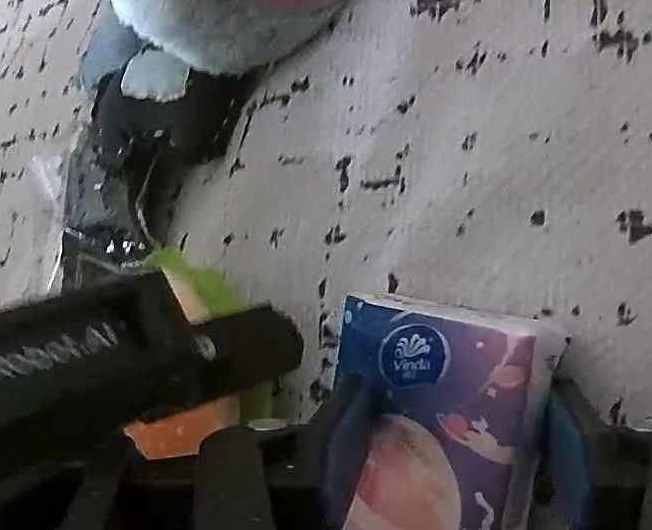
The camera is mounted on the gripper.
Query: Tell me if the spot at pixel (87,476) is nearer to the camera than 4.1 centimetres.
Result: No
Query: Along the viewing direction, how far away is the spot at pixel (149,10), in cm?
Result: 20.0 centimetres
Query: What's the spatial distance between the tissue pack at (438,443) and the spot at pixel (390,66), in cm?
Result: 11.1 centimetres
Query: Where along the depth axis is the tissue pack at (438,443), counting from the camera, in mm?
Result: 131 millimetres
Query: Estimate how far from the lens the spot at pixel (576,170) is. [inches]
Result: 6.4 inches
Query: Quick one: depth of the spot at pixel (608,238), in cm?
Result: 15.4 centimetres
